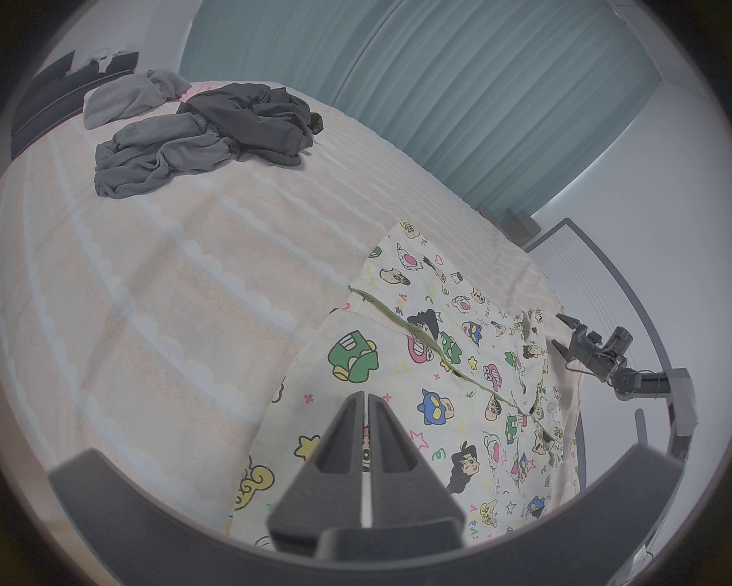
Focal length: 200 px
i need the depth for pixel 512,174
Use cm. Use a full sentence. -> The camera is separated from pixel 512,174 by 111.4 cm.
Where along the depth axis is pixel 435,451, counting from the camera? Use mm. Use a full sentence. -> Pixel 435,451 appears at a camera distance of 161 mm.
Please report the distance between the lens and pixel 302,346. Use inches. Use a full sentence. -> Pixel 302,346 sits 6.3 in from the camera.
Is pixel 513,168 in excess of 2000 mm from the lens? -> No.
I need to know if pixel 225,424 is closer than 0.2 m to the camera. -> Yes.
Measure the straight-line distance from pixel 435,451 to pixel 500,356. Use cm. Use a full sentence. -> Taking depth into account, pixel 435,451 and pixel 500,356 are 23.8 cm apart.
